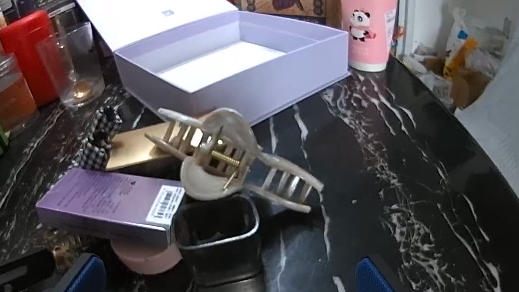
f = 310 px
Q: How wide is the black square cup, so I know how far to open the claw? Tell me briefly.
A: The black square cup has a width of 0.040 metres.
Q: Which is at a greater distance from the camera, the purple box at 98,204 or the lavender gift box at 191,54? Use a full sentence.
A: Comparing how far the purple box at 98,204 and the lavender gift box at 191,54 are from the camera, the farther is the lavender gift box.
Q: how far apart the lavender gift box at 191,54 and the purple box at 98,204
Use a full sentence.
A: The lavender gift box at 191,54 and the purple box at 98,204 are 0.348 metres apart.
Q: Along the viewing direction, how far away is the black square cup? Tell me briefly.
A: The black square cup sits 0.151 metres from the camera.
